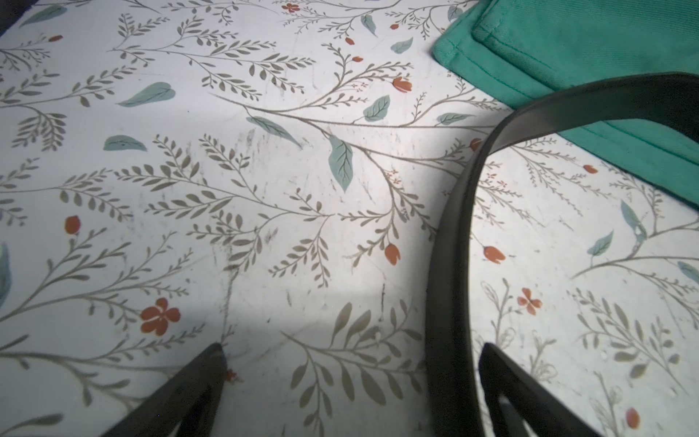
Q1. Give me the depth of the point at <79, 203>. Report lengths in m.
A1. 0.120 meters

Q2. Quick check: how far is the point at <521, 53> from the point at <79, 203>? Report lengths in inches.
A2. 12.5 inches

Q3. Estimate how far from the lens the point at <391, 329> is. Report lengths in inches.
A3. 4.3 inches

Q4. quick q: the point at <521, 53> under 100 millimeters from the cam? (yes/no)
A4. no

